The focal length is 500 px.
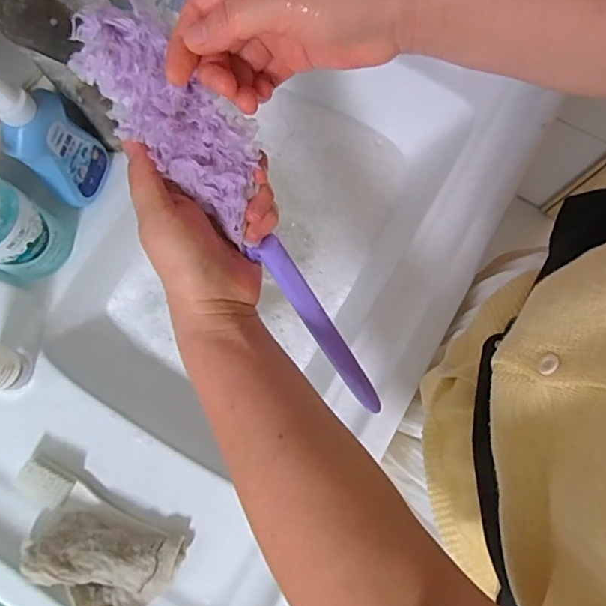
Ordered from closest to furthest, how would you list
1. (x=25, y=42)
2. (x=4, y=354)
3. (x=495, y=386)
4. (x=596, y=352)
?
(x=596, y=352), (x=495, y=386), (x=25, y=42), (x=4, y=354)

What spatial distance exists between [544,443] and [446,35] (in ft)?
0.773

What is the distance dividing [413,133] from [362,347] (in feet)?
0.984

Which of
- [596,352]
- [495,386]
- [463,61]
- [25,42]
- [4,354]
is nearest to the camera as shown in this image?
[596,352]

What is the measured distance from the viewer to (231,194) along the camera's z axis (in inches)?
12.36

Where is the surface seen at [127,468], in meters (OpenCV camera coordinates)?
(-0.161, 0.150, 0.498)

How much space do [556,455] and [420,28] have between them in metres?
0.242

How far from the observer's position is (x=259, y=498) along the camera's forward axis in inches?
10.97

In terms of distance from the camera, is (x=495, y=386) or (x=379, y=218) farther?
(x=379, y=218)

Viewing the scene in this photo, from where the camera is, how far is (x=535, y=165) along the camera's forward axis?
130.1cm

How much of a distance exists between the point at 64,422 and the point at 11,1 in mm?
367

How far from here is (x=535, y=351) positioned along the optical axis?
291mm

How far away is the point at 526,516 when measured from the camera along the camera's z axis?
29.7 cm

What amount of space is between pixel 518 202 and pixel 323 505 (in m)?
1.330

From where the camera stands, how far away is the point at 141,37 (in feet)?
0.894

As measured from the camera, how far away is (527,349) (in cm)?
29.6

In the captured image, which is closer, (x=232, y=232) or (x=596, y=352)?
(x=596, y=352)

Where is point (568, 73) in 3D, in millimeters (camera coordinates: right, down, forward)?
(159, -137, 275)

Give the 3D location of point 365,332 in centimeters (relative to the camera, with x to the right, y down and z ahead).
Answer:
(6.4, 2.6, 50.3)

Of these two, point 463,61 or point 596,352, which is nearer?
point 596,352

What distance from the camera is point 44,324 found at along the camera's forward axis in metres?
0.529

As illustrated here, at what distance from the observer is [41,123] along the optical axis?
41.7cm

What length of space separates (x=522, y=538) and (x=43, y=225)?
456 millimetres
